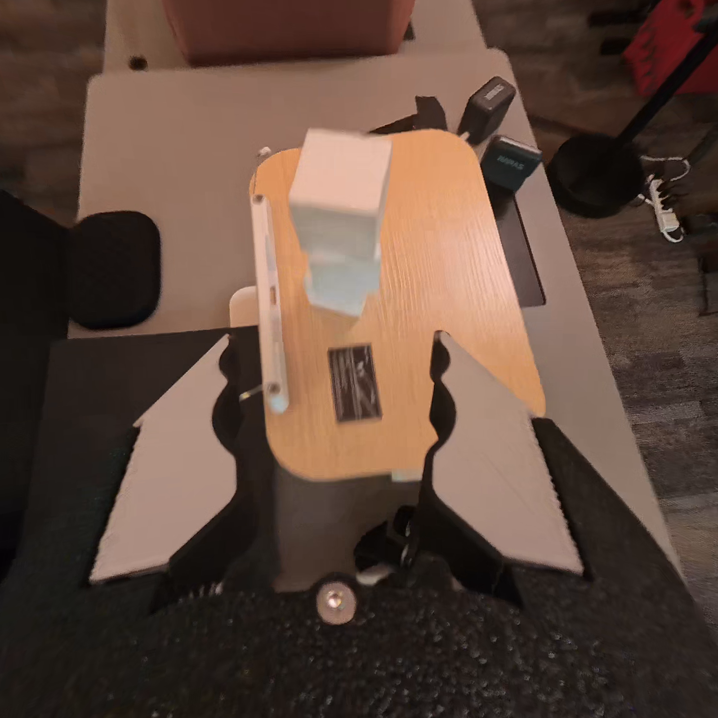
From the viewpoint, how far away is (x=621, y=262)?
154.8 cm

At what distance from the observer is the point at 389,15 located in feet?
2.13

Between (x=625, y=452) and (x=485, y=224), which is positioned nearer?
(x=485, y=224)

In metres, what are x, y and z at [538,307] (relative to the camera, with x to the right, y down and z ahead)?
(0.264, -0.073, 0.559)

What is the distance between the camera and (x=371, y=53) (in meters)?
0.70

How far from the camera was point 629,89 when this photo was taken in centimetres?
185.8

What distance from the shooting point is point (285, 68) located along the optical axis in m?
0.67

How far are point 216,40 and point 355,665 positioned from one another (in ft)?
2.90

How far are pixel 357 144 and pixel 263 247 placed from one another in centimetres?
15.0

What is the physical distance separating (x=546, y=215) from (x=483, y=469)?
25.60 inches

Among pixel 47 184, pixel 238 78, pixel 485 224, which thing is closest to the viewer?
pixel 485 224

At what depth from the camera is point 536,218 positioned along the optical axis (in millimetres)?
609

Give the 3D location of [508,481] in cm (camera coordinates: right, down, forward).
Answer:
(3.1, 2.6, 7.6)

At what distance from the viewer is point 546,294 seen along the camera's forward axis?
1.861 ft

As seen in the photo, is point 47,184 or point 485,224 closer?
point 485,224

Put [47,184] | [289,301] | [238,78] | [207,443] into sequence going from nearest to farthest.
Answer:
[207,443] → [289,301] → [238,78] → [47,184]

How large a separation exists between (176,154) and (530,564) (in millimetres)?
729

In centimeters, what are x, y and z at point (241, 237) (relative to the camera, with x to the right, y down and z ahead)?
(-18.4, -18.5, 55.7)

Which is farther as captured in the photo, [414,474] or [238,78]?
[238,78]

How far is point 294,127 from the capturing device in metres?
0.63

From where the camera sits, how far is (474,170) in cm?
38.2

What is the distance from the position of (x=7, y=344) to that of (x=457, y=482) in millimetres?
564

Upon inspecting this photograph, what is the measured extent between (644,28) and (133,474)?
2.63 metres
